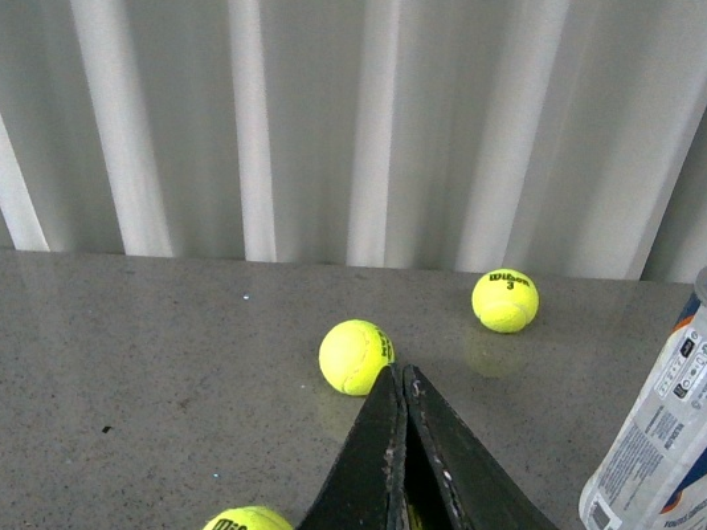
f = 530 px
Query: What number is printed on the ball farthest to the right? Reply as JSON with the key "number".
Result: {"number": 3}
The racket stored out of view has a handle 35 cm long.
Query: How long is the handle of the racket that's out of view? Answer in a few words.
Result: 35 cm long
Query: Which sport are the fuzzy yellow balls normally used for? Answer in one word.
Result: Tennis
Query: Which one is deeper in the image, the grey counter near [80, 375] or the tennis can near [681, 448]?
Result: The grey counter
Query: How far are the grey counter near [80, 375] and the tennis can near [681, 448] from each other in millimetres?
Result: 476 mm
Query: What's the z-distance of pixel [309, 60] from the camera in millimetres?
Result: 573 mm
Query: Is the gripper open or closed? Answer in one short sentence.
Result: The gripper looks closed, with its fingertips together.
